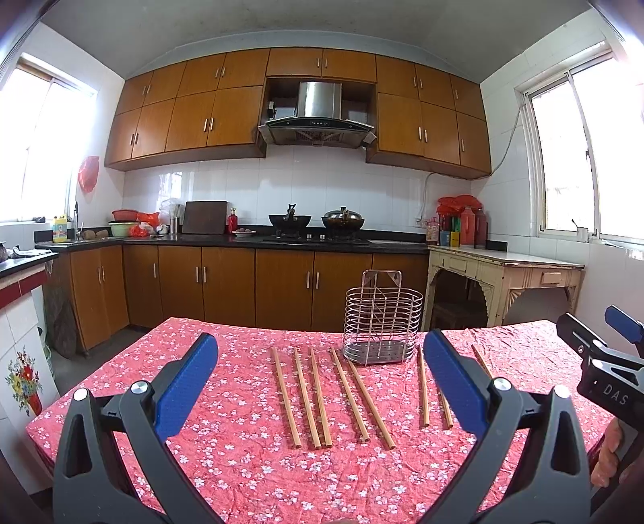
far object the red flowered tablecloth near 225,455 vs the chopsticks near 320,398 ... The chopsticks
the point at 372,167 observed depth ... 2.04m
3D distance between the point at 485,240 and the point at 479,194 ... 0.47m
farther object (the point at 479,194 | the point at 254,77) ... The point at 479,194
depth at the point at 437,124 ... 1.65m
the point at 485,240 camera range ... 1.82m
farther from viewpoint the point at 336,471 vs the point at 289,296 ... The point at 289,296
